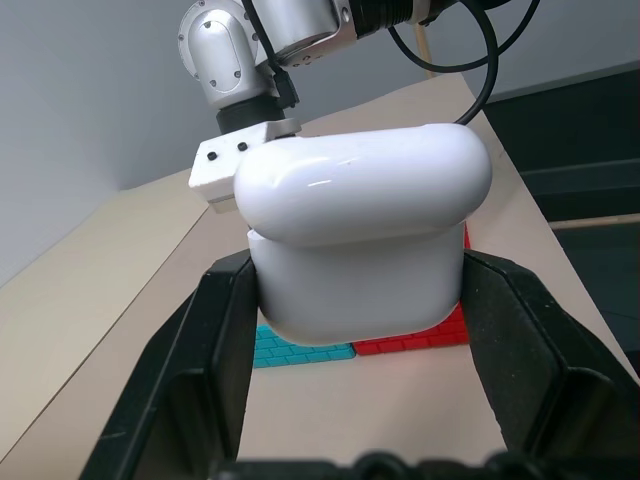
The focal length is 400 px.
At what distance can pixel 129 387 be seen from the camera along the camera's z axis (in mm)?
61

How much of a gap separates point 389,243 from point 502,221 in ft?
0.720

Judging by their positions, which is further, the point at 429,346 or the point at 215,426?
the point at 429,346

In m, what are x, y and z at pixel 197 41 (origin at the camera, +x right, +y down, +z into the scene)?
(-0.078, -0.127, 0.248)

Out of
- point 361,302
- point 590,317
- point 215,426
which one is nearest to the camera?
point 215,426

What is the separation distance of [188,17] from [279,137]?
9.8 centimetres

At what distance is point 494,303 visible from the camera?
78 millimetres

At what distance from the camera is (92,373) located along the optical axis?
314 mm

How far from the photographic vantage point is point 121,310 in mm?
387

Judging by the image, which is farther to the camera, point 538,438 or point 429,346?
point 429,346

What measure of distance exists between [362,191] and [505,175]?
0.301 metres

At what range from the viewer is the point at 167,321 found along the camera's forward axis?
69mm

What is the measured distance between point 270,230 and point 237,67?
212mm

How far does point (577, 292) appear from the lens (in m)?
0.200

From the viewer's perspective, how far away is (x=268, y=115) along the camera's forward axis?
0.882ft

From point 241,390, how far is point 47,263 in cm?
70.5

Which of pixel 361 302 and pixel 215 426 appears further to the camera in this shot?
pixel 361 302

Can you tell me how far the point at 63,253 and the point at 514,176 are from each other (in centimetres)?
67.7

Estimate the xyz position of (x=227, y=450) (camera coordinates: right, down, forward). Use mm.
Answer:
(-16, 37, 69)

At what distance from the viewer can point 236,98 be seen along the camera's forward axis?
258 mm

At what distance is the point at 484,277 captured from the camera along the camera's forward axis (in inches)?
3.27

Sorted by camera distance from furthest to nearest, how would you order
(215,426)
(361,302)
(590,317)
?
(590,317)
(361,302)
(215,426)

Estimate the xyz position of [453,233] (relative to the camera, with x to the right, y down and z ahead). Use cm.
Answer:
(2.9, -0.2, 8.5)
